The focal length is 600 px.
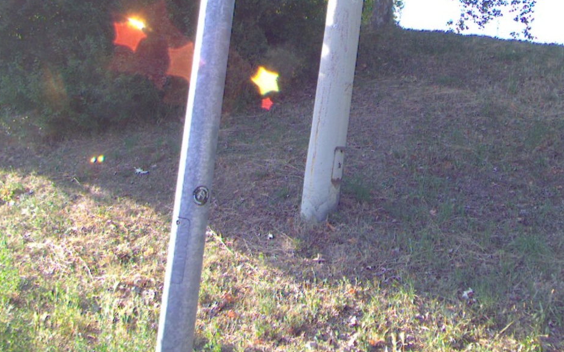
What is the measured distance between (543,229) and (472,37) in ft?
28.1

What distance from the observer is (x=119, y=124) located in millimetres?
9300

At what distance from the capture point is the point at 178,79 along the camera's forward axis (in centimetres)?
927

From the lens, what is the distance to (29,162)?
8.54 m

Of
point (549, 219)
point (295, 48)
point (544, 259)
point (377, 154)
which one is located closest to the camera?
point (544, 259)

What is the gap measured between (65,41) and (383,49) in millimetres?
6125

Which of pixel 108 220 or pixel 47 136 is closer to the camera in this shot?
pixel 108 220

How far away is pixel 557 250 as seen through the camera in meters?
4.92

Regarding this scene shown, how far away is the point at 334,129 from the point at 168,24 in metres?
4.82

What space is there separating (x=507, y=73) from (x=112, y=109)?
6731 millimetres

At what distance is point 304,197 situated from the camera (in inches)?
226

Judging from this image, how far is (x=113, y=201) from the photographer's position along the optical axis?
6820mm

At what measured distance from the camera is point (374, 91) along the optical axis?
33.1ft

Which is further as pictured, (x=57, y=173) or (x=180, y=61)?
(x=180, y=61)

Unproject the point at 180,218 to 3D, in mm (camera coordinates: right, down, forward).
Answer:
(-999, 407, 6176)

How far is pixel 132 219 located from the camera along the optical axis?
244 inches

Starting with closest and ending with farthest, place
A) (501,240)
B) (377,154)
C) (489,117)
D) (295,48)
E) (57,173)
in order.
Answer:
(501,240) → (377,154) → (57,173) → (489,117) → (295,48)

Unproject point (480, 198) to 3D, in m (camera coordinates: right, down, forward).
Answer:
(2.07, 0.23, 6.02)

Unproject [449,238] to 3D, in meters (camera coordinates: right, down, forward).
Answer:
(1.49, 0.54, 5.19)

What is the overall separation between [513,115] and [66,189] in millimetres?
5986

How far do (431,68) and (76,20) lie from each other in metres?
6.23

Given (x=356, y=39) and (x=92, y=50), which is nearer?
(x=356, y=39)

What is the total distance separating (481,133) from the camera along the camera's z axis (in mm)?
7802
